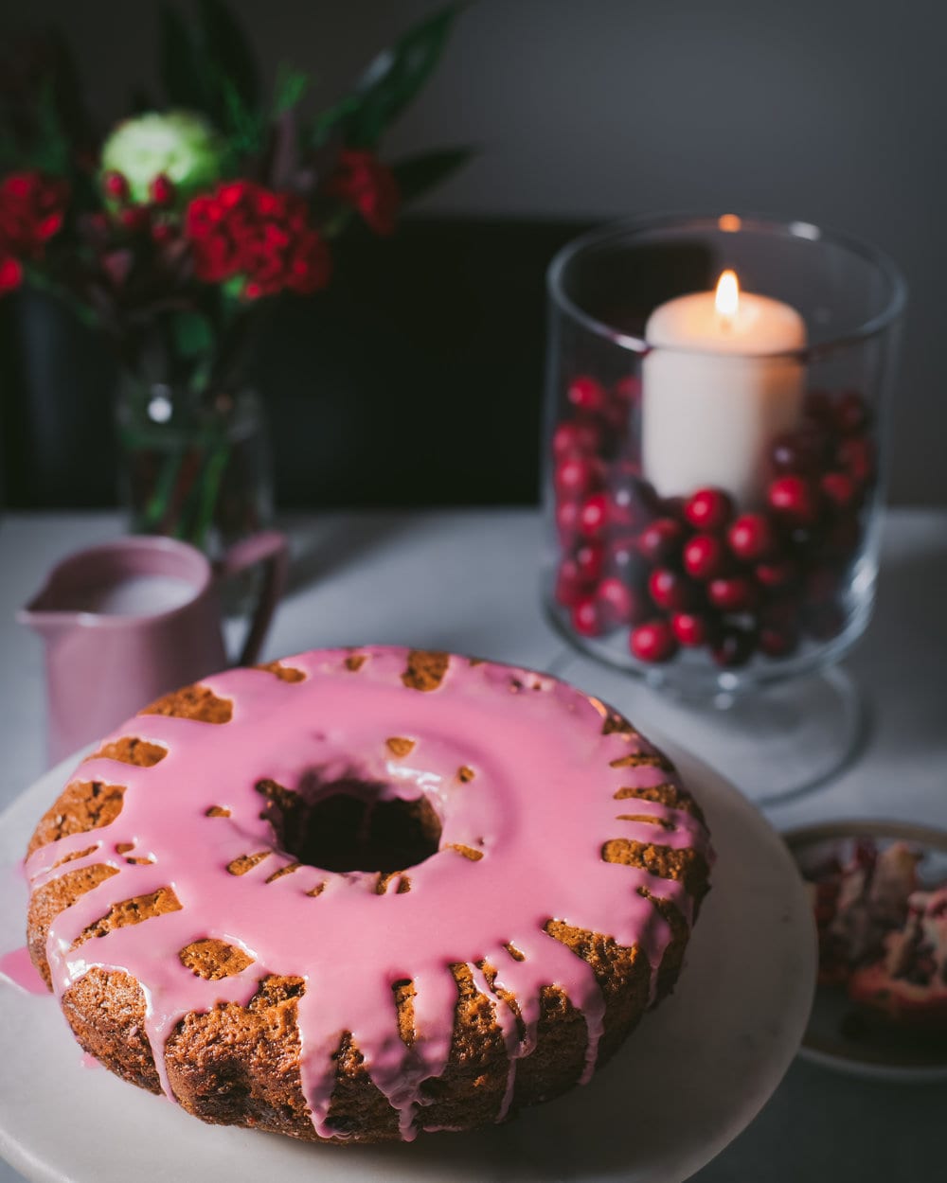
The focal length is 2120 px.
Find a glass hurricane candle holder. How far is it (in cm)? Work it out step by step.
Location: (720, 469)
Endpoints: (701, 219), (758, 796)
Span in the image = √((758 − 701)² + (796 − 219)²) = 580 px
Physical span ≈ 26.5 cm
Depth = focal length × physical span ÷ span in the image = 2120 × 26.5 ÷ 580 = 96.9 cm
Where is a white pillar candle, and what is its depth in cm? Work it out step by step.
Location: (720, 389)
Endpoints: (691, 491), (732, 271)
Span in the image = √((732 − 691)² + (491 − 271)²) = 224 px
Physical span ≈ 9.9 cm
Depth = focal length × physical span ÷ span in the image = 2120 × 9.9 ÷ 224 = 93.7 cm
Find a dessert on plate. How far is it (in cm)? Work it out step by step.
Location: (367, 893)
Endpoints: (31, 917), (708, 865)
Span in the image = √((708 − 31)² + (917 − 865)²) = 679 px
Physical span ≈ 24.1 cm
Depth = focal length × physical span ÷ span in the image = 2120 × 24.1 ÷ 679 = 75.2 cm
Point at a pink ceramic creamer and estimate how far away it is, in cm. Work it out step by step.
Location: (140, 626)
Endpoints: (47, 682), (284, 536)
Span in the image = √((284 − 47)² + (682 − 536)²) = 278 px
Physical span ≈ 12.6 cm
Depth = focal length × physical span ÷ span in the image = 2120 × 12.6 ÷ 278 = 96.1 cm
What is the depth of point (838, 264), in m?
1.017
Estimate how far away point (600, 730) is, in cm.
81.8
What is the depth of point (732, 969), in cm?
78.7
